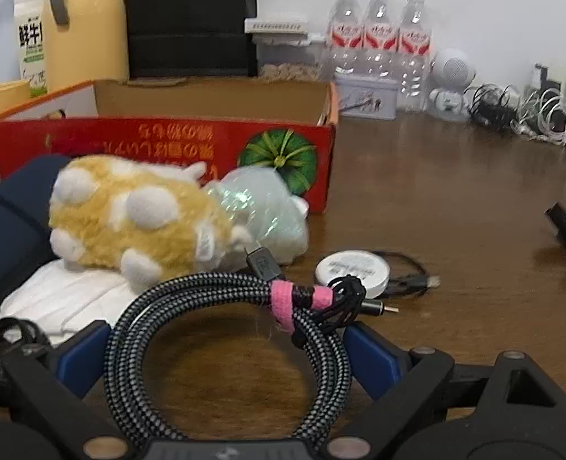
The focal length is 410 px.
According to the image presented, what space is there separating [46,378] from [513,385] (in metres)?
0.104

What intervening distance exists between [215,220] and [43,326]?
9.5 cm

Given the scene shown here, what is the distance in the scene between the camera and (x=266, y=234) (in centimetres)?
21.7

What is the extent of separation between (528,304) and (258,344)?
175 millimetres

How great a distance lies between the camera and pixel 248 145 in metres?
0.292

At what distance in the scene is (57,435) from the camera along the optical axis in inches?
2.15

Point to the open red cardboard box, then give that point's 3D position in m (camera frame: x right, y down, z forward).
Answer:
(161, 144), at (-0.091, -0.065, 0.298)

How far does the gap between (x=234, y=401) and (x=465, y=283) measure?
16.6cm

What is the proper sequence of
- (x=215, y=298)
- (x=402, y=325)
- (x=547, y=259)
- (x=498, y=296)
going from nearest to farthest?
(x=215, y=298) → (x=402, y=325) → (x=498, y=296) → (x=547, y=259)

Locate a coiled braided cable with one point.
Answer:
[228,294]

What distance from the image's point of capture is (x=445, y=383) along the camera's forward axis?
0.279 ft

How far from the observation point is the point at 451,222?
32.2 cm

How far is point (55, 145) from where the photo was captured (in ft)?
1.004

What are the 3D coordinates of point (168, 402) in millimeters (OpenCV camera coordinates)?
(-46, 72, 158)

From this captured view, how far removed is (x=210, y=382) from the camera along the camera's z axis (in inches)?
6.68

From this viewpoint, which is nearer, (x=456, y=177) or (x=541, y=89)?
(x=456, y=177)

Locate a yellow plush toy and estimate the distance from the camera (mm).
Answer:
(133, 222), 176 mm

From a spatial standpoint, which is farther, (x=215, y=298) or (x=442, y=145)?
(x=442, y=145)

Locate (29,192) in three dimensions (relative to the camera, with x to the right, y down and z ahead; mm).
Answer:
(-156, -24, 221)

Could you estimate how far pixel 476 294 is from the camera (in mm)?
237

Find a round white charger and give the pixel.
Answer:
[350, 269]
